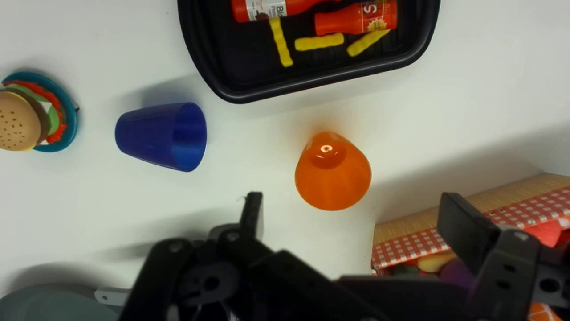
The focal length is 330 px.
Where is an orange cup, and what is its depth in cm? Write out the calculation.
Pixel: (331, 183)
Opposite edges: (301, 154), (364, 194)
Size in pixels = √((364 - 301)² + (194 - 154)²) = 75 px
Real size ≈ 8.0 cm
Distance = focal length · real size / size in pixels = 330 · 8.0 / 75 = 35.2 cm
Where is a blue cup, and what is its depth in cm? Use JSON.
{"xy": [149, 135], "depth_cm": 34.2}
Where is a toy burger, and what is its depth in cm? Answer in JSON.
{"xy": [18, 120], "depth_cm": 34.0}
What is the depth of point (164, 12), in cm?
35.2
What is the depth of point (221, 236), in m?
0.115
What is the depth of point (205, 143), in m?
0.402
